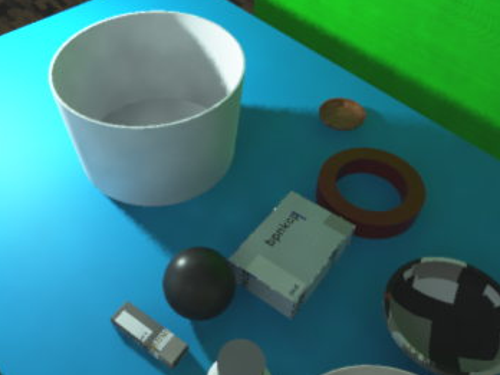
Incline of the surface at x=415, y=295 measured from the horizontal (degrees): 32
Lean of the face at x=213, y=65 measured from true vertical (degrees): 4
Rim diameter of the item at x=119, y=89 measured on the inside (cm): 20
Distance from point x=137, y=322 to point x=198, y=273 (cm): 8
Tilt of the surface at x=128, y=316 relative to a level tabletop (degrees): 0
